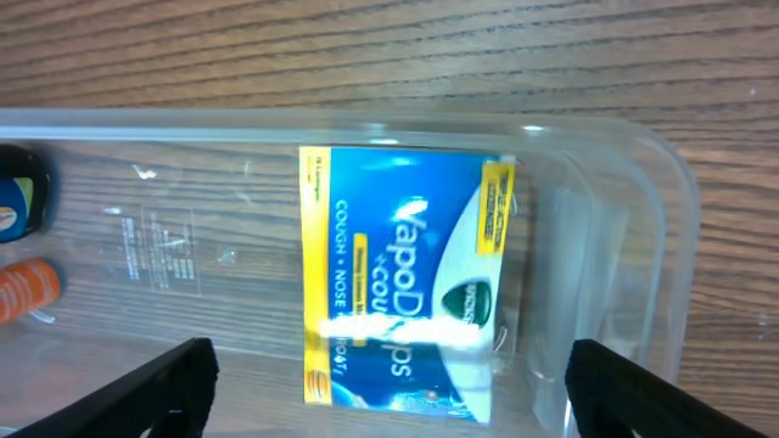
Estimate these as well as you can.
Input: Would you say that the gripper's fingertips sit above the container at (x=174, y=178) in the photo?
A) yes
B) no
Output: B) no
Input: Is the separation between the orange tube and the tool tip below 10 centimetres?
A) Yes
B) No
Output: B) No
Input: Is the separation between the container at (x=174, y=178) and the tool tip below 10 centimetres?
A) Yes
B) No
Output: B) No
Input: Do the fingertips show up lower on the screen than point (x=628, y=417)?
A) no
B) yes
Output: A) no
